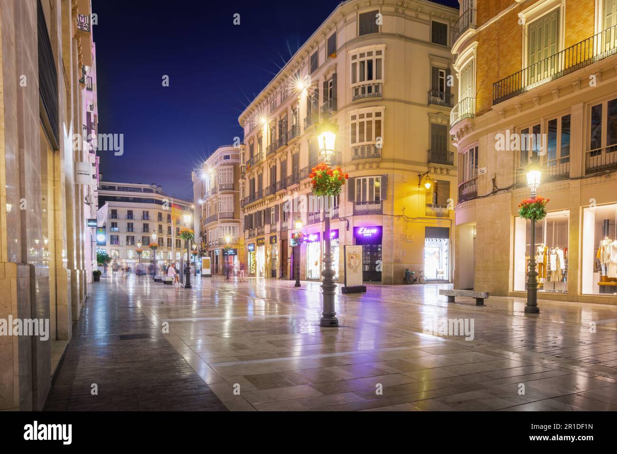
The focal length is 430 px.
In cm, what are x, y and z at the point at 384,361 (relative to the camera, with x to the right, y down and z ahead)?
(120, 212, 671)

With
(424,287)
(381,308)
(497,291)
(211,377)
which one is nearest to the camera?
(211,377)

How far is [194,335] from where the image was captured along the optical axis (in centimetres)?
899

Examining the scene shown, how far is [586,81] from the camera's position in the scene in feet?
53.7

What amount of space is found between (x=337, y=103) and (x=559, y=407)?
98.4 ft

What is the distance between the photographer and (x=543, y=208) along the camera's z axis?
13.5 metres

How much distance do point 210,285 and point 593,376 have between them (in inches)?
1011

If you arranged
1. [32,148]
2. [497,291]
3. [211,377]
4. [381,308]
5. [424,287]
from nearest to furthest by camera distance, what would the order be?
1. [32,148]
2. [211,377]
3. [381,308]
4. [497,291]
5. [424,287]

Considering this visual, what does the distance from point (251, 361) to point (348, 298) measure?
12.2 metres

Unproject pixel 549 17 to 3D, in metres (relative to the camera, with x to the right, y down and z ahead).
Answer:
(10.22, -8.88, 18.05)

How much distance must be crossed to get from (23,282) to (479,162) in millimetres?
21544

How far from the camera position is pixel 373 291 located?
22.6 meters

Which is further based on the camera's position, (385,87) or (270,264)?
(270,264)

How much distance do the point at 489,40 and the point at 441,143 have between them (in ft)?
38.1

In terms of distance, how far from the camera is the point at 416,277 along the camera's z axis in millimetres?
30438

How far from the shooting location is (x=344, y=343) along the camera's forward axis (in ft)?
26.9

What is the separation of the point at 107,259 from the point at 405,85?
39878mm

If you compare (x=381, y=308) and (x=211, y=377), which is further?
(x=381, y=308)

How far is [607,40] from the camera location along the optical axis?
15.6 metres

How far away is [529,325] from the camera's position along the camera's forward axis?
10695 mm

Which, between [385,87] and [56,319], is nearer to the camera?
[56,319]

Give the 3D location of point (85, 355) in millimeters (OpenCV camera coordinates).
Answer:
(-3701, 2136, 7082)

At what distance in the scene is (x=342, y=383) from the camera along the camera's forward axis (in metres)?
5.51
